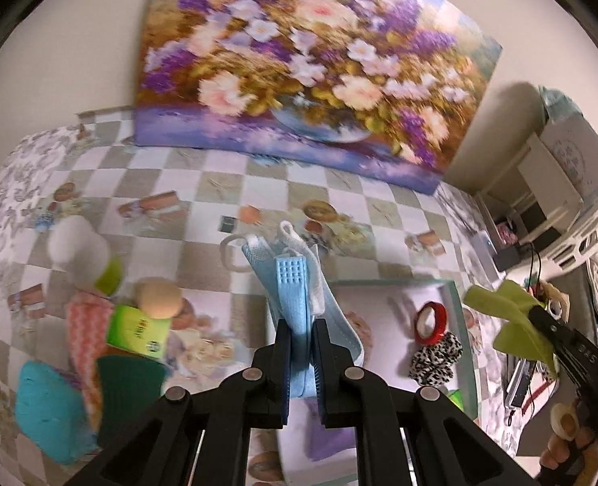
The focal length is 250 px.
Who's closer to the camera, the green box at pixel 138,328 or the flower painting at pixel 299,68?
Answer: the green box
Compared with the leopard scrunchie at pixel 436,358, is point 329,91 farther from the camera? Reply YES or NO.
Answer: YES
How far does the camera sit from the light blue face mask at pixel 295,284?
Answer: 11.9 cm
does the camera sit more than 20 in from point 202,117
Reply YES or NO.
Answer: NO
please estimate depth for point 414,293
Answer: 33.0 cm
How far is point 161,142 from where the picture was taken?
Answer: 34.4 cm
